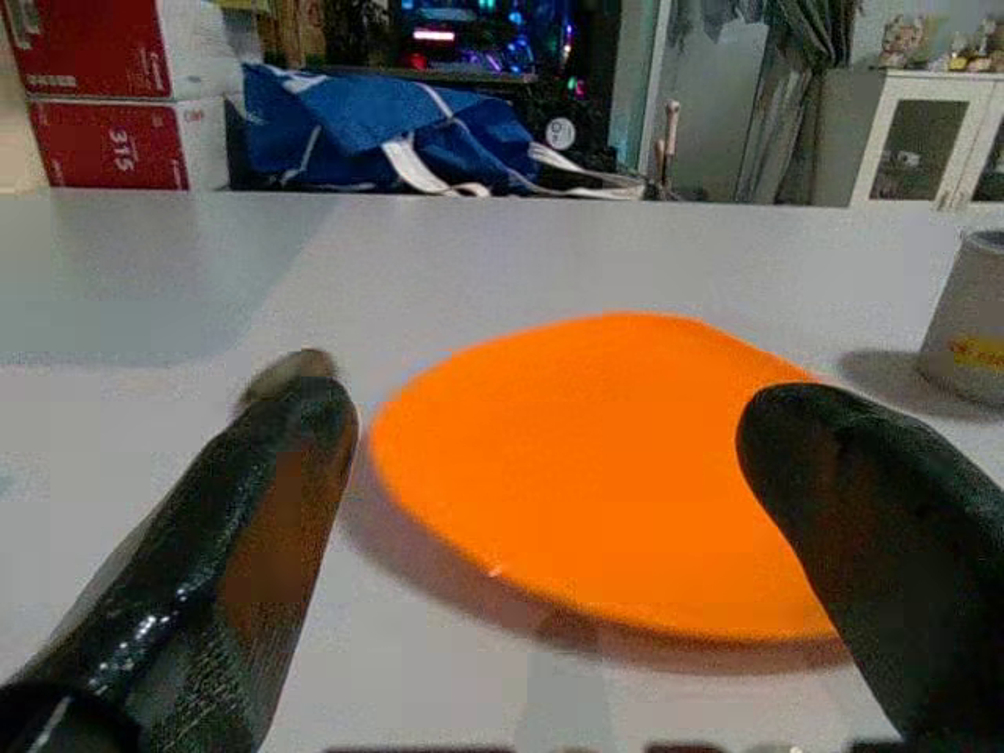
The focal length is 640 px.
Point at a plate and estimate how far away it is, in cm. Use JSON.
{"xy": [598, 457], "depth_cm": 26.8}
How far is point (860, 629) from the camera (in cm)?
7.9
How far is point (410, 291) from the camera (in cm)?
45.2
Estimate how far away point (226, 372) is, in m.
0.329
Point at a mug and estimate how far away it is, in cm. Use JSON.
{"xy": [973, 316], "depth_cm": 33.2}
